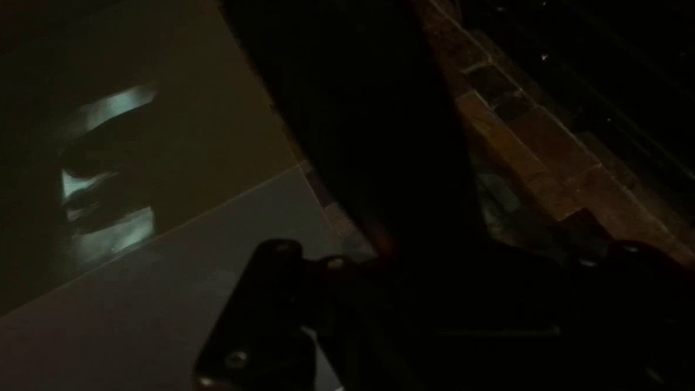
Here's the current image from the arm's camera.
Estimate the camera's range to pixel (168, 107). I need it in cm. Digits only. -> 63.2
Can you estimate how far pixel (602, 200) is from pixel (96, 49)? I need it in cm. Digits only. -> 79.4
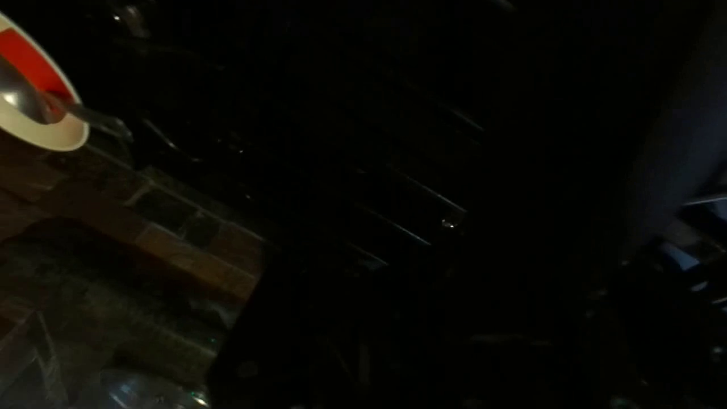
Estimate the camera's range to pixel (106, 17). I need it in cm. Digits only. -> 32.4
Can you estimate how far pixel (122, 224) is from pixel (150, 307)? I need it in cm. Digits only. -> 13.8
